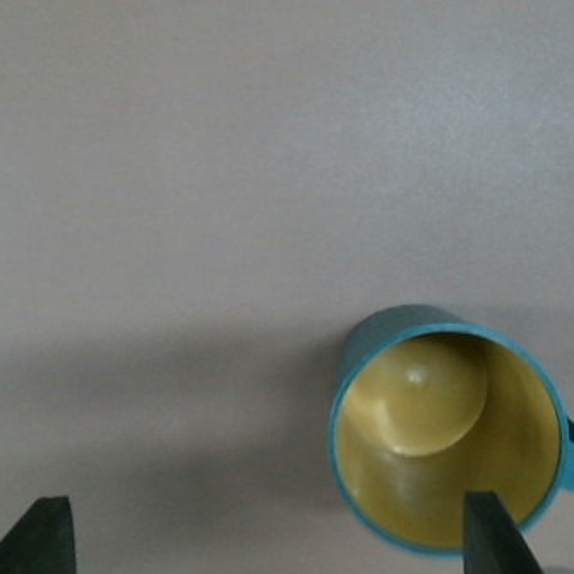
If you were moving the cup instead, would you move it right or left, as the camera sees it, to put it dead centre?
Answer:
left
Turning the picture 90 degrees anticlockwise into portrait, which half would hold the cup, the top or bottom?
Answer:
top
